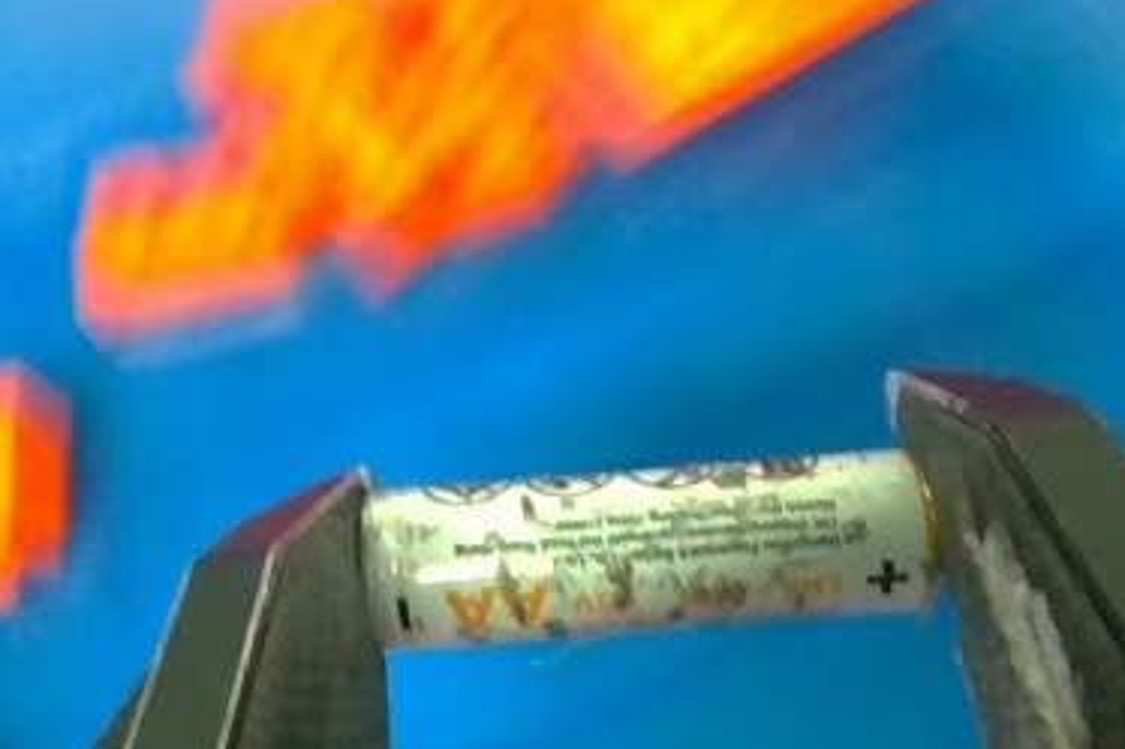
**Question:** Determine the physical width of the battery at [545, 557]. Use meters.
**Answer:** 0.013 m

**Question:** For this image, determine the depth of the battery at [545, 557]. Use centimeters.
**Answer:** 9.8 cm

